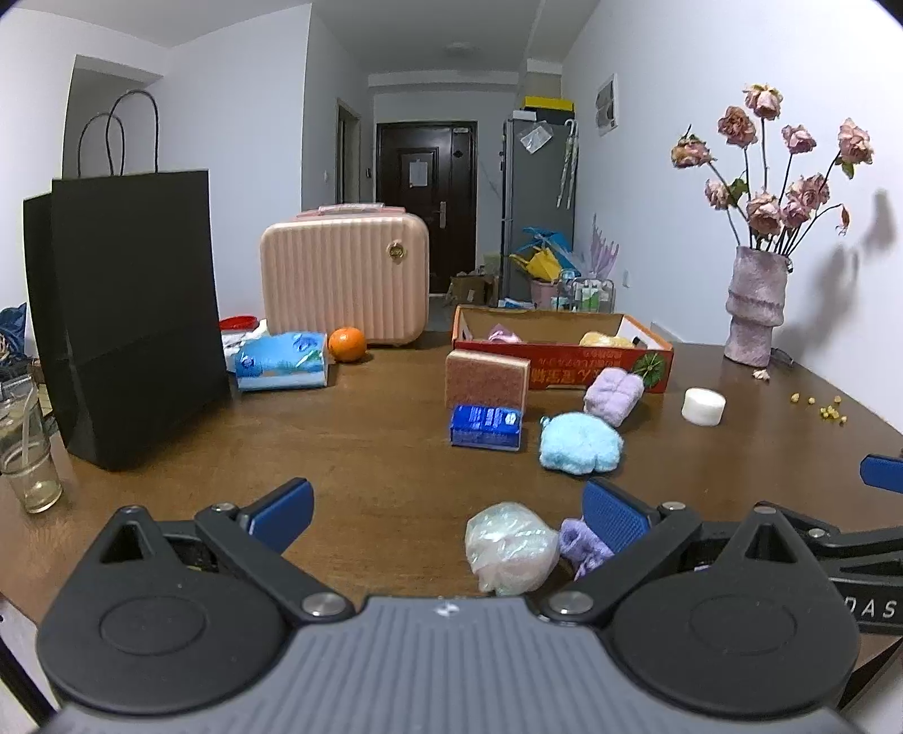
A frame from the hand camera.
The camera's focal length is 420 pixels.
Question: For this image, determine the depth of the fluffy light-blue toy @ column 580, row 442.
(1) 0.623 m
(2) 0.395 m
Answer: 2

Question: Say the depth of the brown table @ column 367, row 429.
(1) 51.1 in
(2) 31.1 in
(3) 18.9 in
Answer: 3

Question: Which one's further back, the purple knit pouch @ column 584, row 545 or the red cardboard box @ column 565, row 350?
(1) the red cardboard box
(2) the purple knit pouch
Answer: 1

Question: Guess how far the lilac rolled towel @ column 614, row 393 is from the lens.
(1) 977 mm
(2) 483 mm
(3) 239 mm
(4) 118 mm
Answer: 2

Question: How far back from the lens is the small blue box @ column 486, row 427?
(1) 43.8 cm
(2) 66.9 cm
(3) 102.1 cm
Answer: 1

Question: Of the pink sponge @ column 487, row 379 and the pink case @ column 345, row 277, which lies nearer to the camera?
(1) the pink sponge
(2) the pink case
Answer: 1

